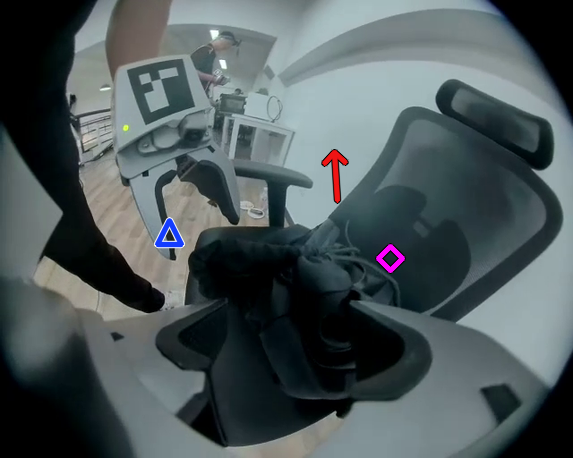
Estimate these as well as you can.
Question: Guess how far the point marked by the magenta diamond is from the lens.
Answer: 29.0 centimetres

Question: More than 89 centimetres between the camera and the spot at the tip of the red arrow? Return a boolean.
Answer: False

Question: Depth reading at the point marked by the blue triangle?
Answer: 11.1 centimetres

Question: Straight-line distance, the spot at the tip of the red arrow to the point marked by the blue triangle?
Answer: 80.1 centimetres

